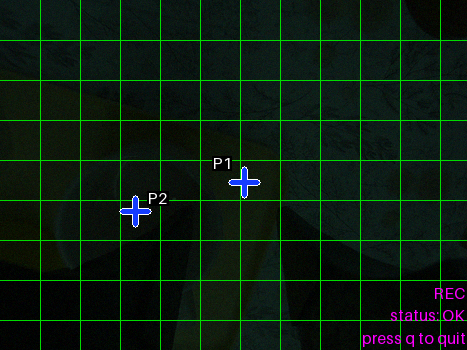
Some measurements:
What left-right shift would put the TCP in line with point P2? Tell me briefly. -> 0.083 metres left, more or less.
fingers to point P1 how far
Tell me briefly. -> Around 0.101 metres, I'd say.
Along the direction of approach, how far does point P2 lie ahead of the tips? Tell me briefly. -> Roughly 0.048 metres ahead of the tips.
